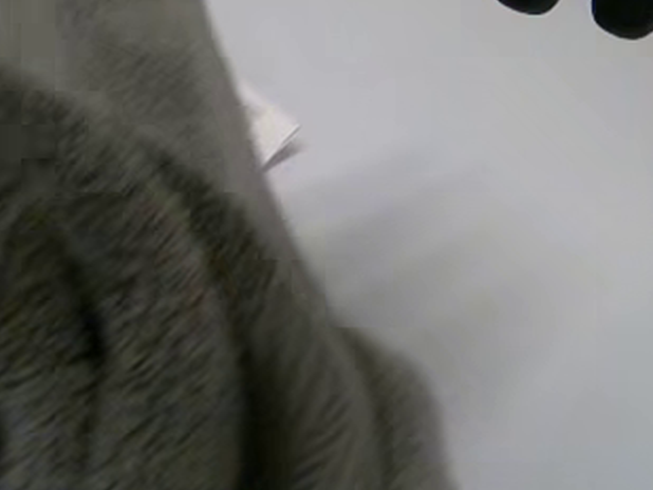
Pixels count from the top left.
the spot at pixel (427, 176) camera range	14.0 inches
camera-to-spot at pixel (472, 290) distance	12.7 inches
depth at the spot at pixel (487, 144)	15.2 inches
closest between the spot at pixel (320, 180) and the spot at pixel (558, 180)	the spot at pixel (320, 180)
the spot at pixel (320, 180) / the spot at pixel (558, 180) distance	5.1 inches
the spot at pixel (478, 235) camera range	13.6 inches
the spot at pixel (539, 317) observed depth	13.0 inches
